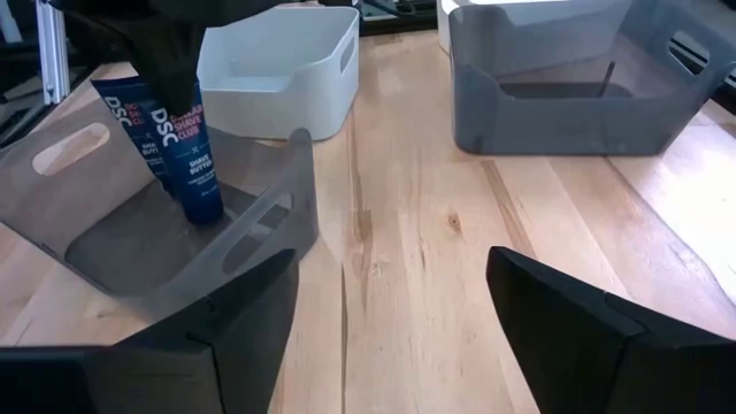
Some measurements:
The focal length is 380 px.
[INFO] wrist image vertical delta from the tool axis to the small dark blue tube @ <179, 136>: Up 0.011 m
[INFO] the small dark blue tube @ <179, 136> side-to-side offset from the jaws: Left 0.132 m
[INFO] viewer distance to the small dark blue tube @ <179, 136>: 0.244 m
